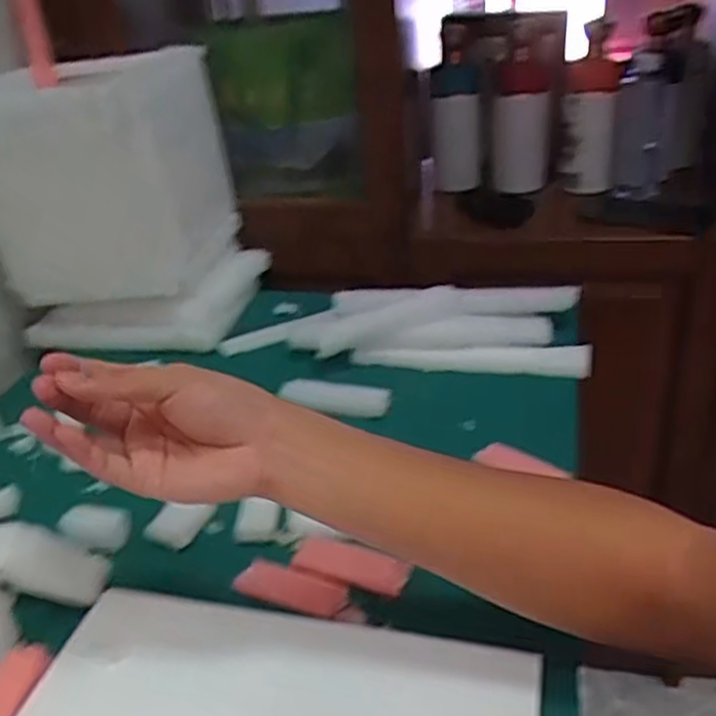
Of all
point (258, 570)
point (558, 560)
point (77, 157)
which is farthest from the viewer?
point (77, 157)

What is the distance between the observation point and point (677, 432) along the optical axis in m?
0.973

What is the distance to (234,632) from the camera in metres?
0.477

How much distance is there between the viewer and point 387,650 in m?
0.462

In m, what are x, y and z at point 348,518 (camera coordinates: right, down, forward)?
(-0.005, 0.086, 0.397)

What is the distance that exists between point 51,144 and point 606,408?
731mm

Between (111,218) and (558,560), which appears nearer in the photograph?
(558,560)

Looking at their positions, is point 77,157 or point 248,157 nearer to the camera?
point 77,157

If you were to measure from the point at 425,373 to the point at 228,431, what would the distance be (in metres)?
0.400

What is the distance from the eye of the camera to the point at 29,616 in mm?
507

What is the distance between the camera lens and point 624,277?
89.0 centimetres

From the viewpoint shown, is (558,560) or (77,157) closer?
(558,560)

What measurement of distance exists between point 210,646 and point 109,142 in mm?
513

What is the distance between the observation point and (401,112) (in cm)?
101.8

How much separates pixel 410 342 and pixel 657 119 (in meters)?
0.472

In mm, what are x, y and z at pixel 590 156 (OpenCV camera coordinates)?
(305, -265, 975)

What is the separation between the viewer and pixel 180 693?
17.48 inches

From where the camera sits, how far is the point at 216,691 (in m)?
0.443

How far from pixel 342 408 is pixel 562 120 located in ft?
1.674

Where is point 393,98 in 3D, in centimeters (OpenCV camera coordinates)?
(4.7, -34.4, 98.6)

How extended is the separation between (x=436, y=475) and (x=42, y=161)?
57.0 cm

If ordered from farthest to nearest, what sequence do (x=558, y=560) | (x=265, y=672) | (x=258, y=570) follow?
(x=258, y=570) > (x=265, y=672) > (x=558, y=560)

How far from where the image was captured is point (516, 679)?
1.421 feet
